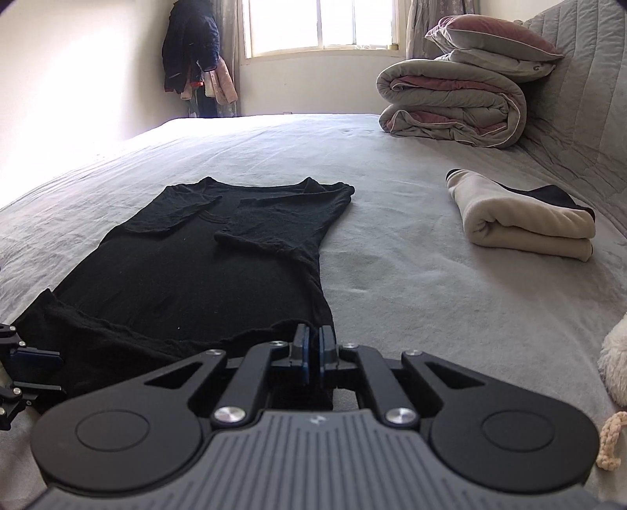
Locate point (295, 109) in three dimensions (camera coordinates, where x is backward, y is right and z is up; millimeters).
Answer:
(-2344, -177, 1335)

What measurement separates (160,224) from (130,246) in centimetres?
6.3

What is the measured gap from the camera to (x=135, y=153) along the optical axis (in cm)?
95.0

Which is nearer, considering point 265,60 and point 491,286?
point 491,286

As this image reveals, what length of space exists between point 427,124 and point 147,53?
244.2 centimetres

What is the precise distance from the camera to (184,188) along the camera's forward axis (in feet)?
1.645

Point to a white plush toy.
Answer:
[615,365]

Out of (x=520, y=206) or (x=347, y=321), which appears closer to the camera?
(x=347, y=321)

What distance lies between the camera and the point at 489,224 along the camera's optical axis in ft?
0.980

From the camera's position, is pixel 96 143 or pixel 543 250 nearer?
pixel 543 250

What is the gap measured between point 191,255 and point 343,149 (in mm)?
514

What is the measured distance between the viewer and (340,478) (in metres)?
0.040

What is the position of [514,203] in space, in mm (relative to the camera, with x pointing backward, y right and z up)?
(-274, 229, 65)

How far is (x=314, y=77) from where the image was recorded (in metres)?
2.154

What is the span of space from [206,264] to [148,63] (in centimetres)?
262.4

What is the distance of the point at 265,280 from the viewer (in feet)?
0.892

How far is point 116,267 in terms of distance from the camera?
29.9 centimetres

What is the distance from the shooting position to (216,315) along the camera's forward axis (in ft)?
0.765
